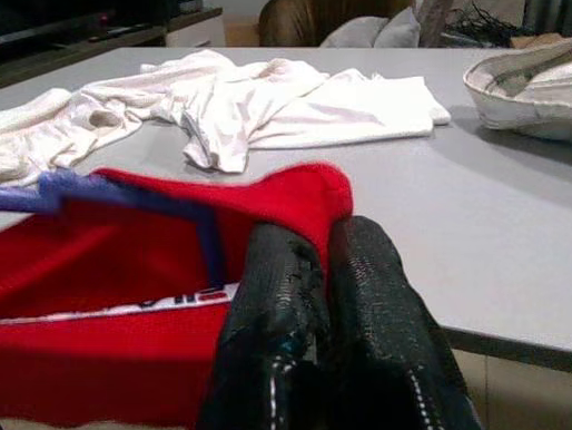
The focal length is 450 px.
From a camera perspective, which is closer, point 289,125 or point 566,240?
point 566,240

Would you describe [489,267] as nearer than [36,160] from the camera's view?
Yes

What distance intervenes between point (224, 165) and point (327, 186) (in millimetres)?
340

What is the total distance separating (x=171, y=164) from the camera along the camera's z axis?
46.3 centimetres

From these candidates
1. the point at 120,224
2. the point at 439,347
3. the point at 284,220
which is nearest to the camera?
the point at 439,347

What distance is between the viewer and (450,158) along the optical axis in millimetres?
441

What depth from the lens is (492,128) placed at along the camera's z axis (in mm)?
450

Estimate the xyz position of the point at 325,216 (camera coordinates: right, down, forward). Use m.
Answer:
(0.008, 0.000, 0.088)

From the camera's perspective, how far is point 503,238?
0.323m

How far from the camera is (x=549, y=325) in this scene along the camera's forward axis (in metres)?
0.252

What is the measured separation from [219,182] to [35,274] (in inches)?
11.02

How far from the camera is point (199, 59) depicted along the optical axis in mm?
703

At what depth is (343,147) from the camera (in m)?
0.478

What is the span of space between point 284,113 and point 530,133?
25.7cm

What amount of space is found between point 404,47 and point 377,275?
1719mm

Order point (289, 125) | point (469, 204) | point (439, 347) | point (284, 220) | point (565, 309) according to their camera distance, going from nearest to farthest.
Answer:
point (439, 347) → point (284, 220) → point (565, 309) → point (469, 204) → point (289, 125)

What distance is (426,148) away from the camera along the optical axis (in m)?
0.465

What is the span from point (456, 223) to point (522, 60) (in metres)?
0.233

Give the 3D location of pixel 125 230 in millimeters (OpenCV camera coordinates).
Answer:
(-51, 5, 142)

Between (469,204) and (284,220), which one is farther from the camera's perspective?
(469,204)

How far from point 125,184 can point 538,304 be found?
0.247 meters

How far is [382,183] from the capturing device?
1.334 ft

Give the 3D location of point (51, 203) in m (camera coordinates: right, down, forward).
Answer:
(-0.071, -0.004, 0.134)
